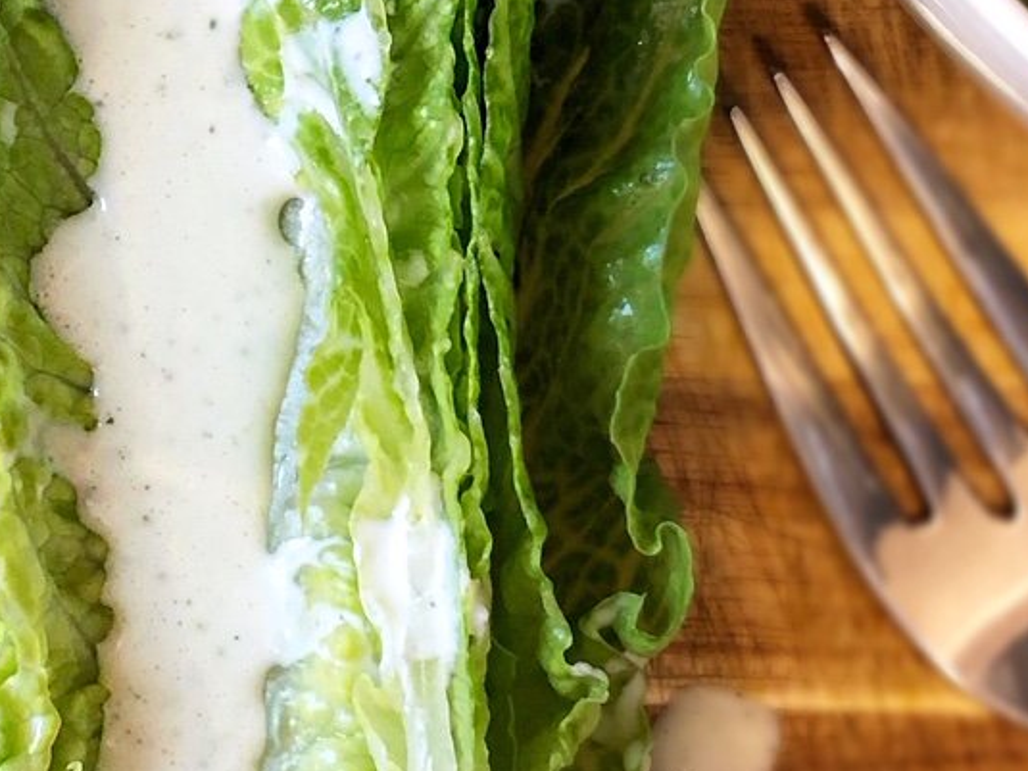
What's the camera depth reading for the fork tine at 904,283? Tell me briefly. -> 30.5 centimetres or so.
How distant is the fork tine at 904,283 from the romaine lettuce heart half at 246,564? Tell me briefly. -> Somewhere around 6.8 centimetres.
Work out how far the romaine lettuce heart half at 246,564 is from the camera's viewpoint. Tell me briefly. -> About 27.8 centimetres.
Checking: how far is the surface at 218,152 from my camera right now? Tell me briefly. -> Somewhere near 27.8 centimetres.
